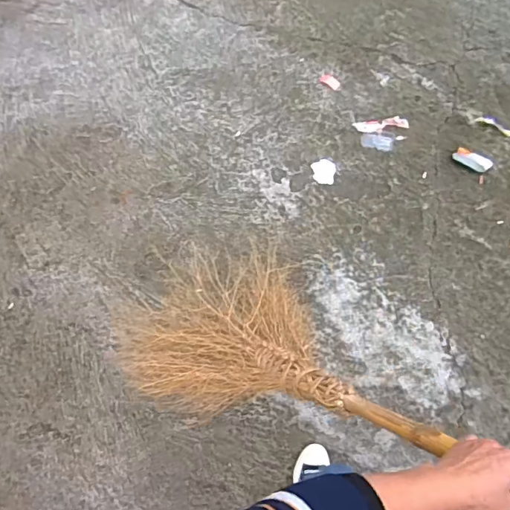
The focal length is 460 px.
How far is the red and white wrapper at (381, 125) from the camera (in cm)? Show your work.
Endpoints: (354, 128), (408, 121)
Real size ≈ 20.2 cm
Size in pixels = √((408 − 354)² + (128 − 121)²) = 54 px
Distance = focal length × real size / size in pixels = 460 × 20.2 / 54 = 172.1 cm
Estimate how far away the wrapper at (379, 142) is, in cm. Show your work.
Endpoints: (360, 139), (393, 145)
Real size ≈ 12.6 cm
Size in pixels = √((393 − 360)² + (145 − 139)²) = 34 px
Distance = focal length × real size / size in pixels = 460 × 12.6 / 34 = 170.5 cm
